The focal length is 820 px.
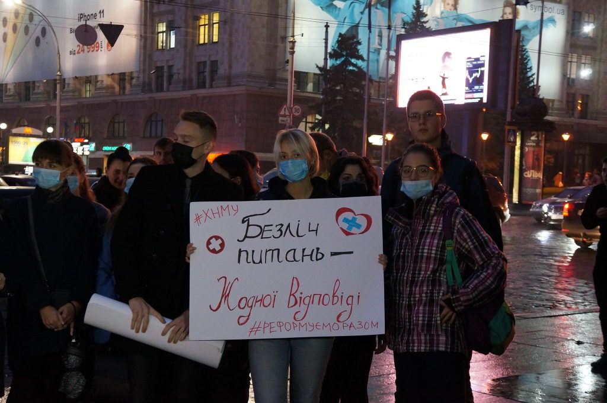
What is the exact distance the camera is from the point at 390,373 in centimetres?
715

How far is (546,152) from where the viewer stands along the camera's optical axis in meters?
68.0

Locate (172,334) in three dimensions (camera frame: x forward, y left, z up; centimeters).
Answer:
(411, 66, -67)

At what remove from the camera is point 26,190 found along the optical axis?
11242mm

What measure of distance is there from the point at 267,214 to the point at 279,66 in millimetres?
48284

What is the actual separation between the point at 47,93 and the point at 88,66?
15.7m

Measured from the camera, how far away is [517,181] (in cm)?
4269

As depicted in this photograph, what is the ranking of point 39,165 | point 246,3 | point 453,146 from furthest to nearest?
point 246,3 > point 453,146 > point 39,165

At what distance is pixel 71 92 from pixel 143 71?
27.8 feet

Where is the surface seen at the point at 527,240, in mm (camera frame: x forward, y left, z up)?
(23578, -6491, -1140)

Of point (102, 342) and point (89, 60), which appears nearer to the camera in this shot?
point (102, 342)

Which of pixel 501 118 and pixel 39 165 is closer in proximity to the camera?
pixel 39 165

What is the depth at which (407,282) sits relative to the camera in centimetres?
417

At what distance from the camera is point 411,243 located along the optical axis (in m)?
4.20

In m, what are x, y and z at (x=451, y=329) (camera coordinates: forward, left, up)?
(4.13, -0.75, -0.65)

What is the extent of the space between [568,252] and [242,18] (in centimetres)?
3426

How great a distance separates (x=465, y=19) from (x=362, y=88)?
16705mm

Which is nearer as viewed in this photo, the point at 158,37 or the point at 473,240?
the point at 473,240

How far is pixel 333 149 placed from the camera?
6152 millimetres

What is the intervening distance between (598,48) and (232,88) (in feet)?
122

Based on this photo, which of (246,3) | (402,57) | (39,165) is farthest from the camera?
(246,3)

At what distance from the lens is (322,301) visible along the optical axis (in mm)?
4250

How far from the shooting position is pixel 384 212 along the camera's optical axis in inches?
189
